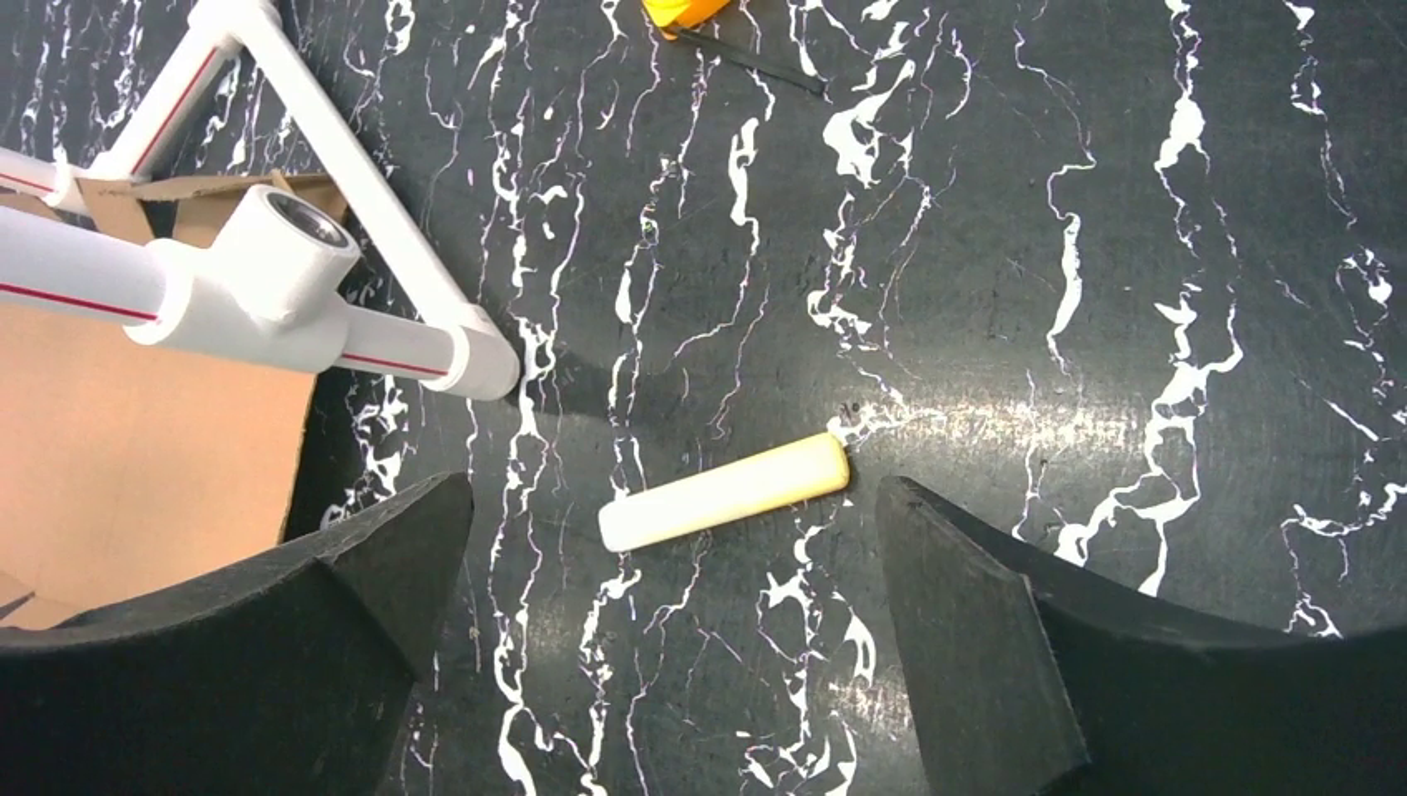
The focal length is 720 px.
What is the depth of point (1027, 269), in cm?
28.5
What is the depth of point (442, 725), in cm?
37.3
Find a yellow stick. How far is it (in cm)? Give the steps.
Pixel: (725, 491)
Opposite edges: (715, 468), (733, 521)
Span in the image = √((733 − 715)² + (521 − 468)²) = 56 px
Physical span ≈ 2.4 cm
Depth = focal length × physical span ÷ span in the image = 720 × 2.4 ÷ 56 = 30.9 cm
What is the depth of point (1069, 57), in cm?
28.8
